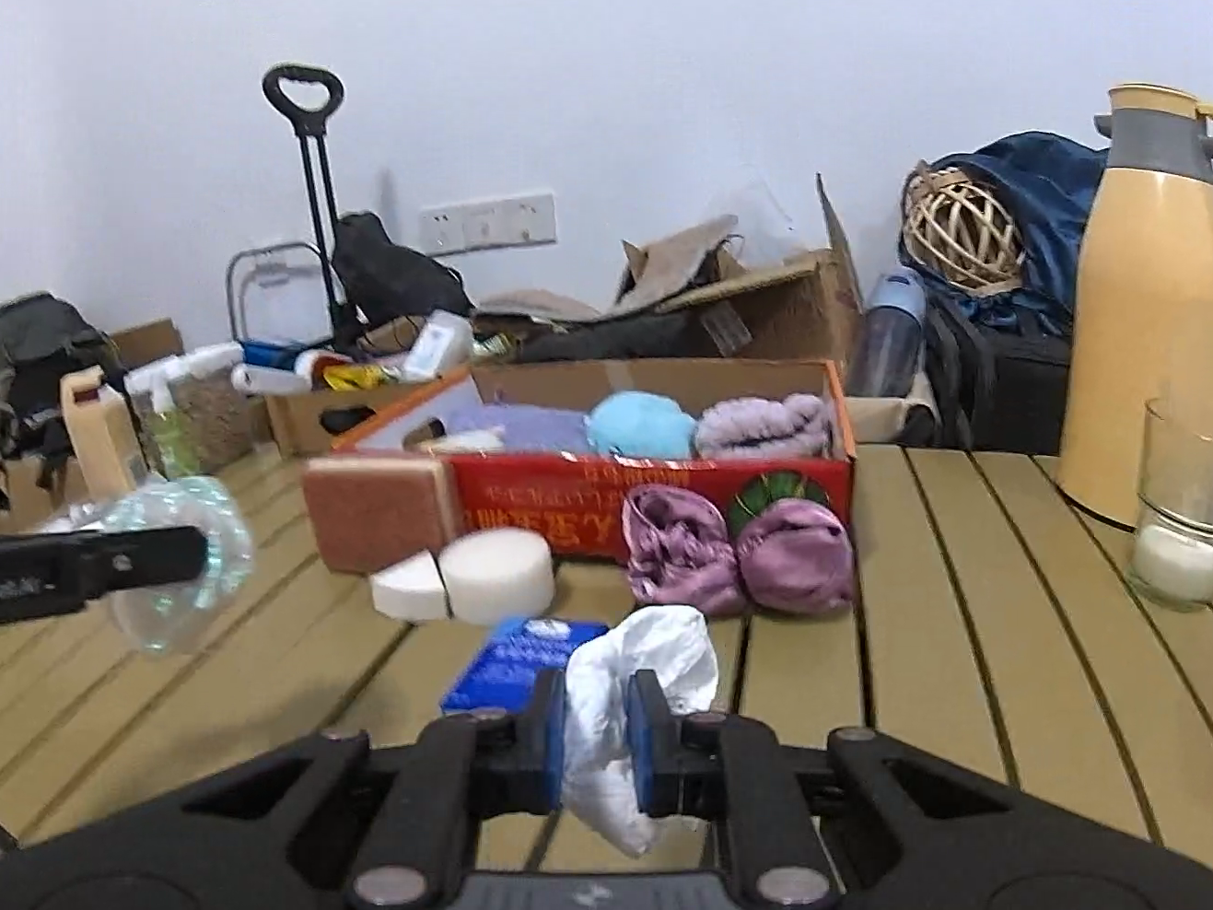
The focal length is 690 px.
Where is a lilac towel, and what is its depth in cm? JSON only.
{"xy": [682, 559], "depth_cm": 33.6}
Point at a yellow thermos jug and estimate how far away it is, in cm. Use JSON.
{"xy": [1163, 306], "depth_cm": 30.0}
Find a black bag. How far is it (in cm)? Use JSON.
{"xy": [1020, 414], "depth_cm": 64.8}
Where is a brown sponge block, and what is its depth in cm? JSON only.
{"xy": [375, 509], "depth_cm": 38.9}
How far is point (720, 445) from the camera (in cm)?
49.4
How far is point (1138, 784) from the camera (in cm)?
19.4
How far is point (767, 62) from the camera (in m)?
0.864
